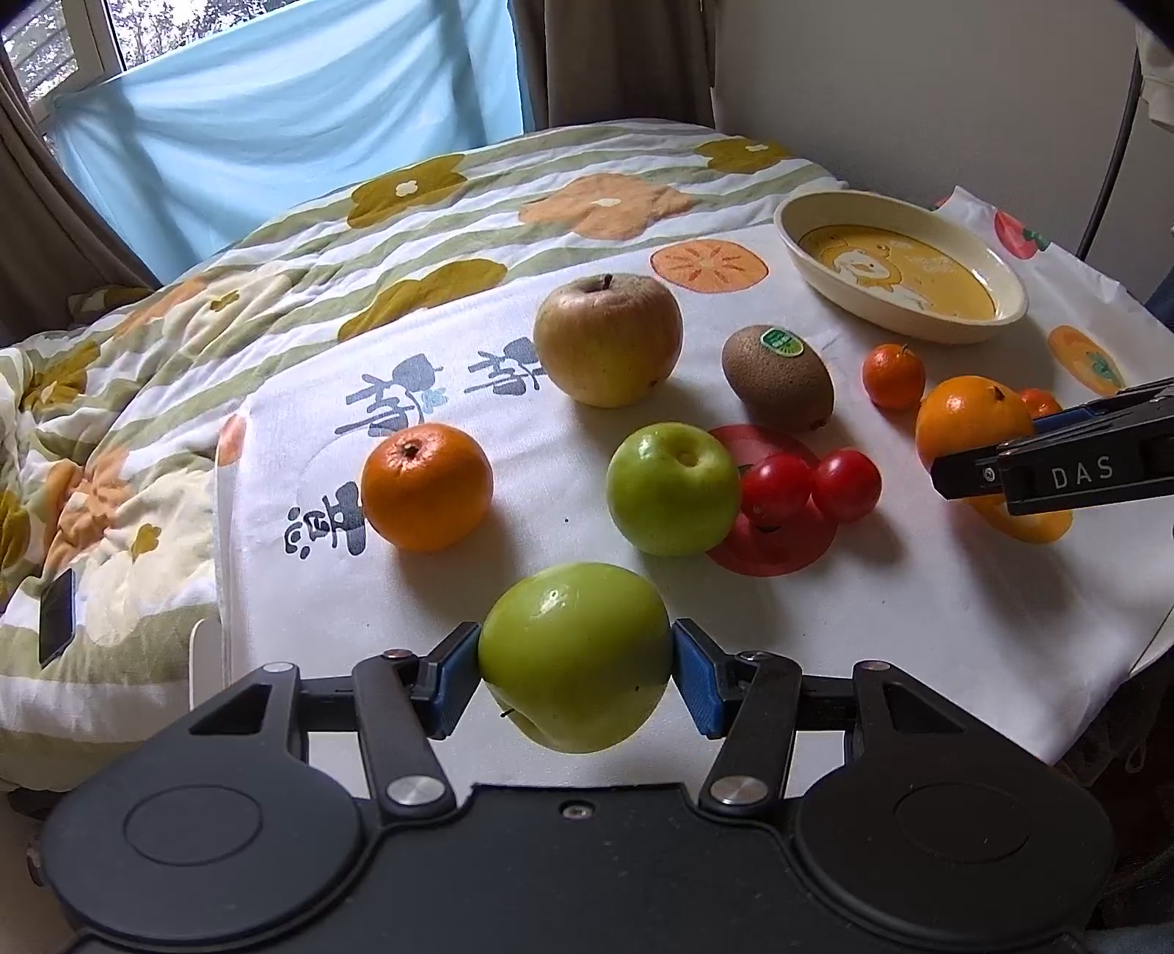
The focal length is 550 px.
Q1. which one is shorter in length in real life, the green apple at [577, 654] or the yellow-red apple at [607, 340]?
A1. the green apple

Q2. The green apple at [577, 654]: which way does the kiwi have to move to get there, right or left?
A2. left

Q3. versus the green apple at [577, 654], is the kiwi farther or closer in camera depth?
A3. farther

Q4. the spot where the yellow-red apple at [607, 340] is: what camera-relative move (left/right, up/down, forward/back) gets the kiwi at [778, 376] there?
A4. left by 8.0 cm, then up by 1.5 cm, then forward by 0.2 cm

Q5. To bring the kiwi over to the green apple at [577, 654], does the robot need to move it down or up in the image?
A5. down

